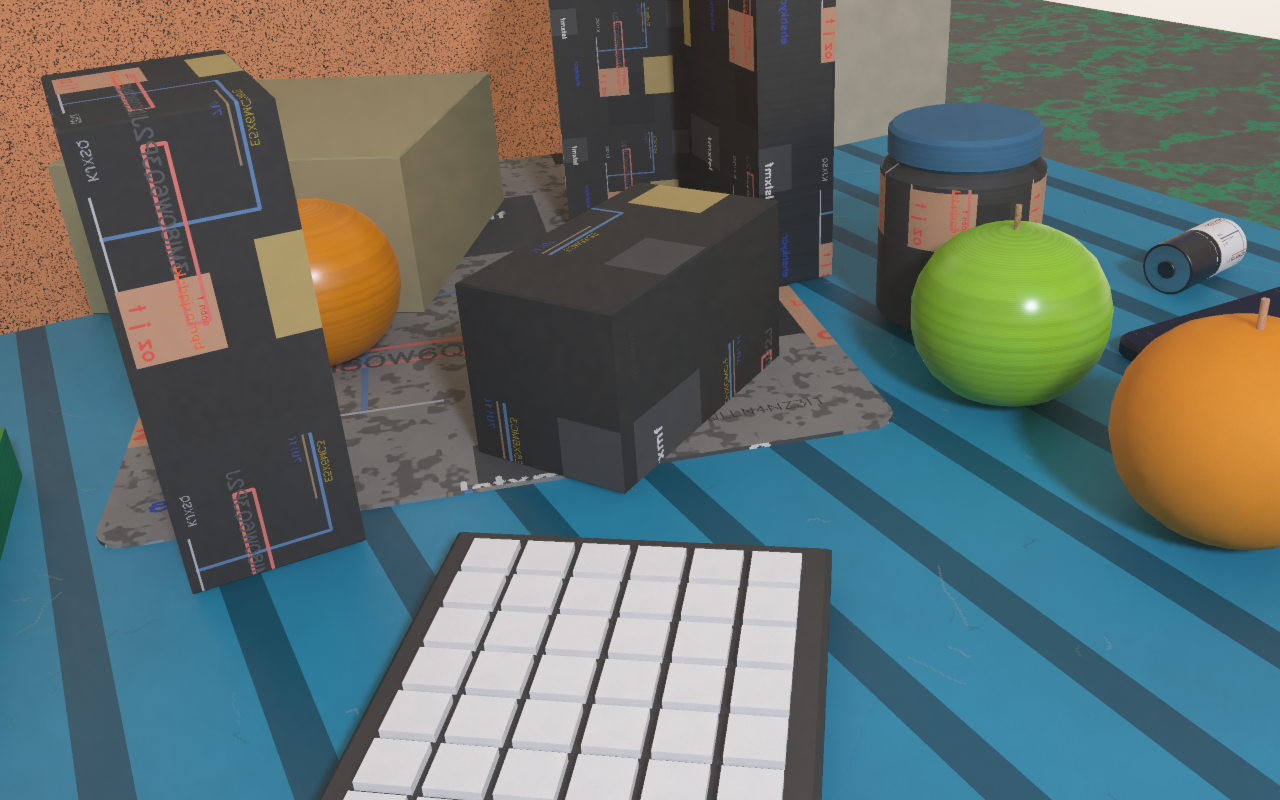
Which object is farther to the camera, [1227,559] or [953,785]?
[1227,559]

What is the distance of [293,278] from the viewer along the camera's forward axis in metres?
0.383

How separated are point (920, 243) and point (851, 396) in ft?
0.267

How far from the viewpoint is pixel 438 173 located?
64.0 cm

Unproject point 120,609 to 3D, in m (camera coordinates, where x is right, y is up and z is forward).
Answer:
(-0.180, -0.073, 0.410)

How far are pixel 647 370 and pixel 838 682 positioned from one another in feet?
0.470

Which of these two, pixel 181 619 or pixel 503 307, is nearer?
pixel 181 619

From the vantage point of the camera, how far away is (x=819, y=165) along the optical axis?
598 mm

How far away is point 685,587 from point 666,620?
0.021 m

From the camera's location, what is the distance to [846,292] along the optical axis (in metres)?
0.613

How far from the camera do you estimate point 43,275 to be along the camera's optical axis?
36.79 inches

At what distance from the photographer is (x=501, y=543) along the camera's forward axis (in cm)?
40.1

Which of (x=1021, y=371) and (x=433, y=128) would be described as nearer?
(x=1021, y=371)

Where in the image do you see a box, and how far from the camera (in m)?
[621,331], 0.424 m

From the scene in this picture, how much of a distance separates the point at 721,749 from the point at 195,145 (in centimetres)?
23.2

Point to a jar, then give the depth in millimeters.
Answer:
(950, 187), 516 millimeters

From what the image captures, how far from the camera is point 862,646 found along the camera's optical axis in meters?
0.369

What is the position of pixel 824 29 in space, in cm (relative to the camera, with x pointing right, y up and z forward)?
(8.8, 17.7, 56.8)

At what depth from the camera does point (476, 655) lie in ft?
1.166
